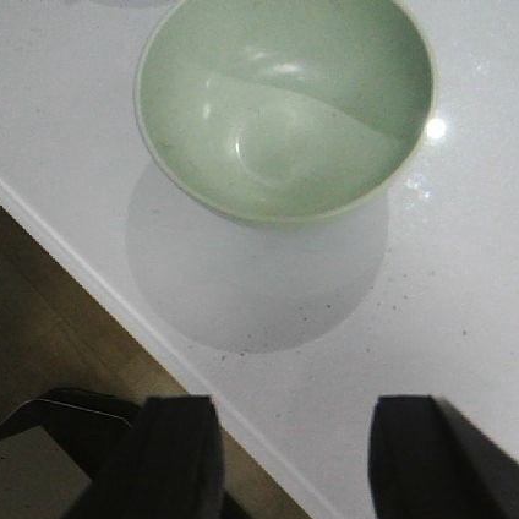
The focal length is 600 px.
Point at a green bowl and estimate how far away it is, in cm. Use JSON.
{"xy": [280, 109], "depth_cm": 31.9}
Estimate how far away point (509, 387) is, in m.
0.286
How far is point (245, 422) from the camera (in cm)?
28.6
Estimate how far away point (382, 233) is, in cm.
31.1
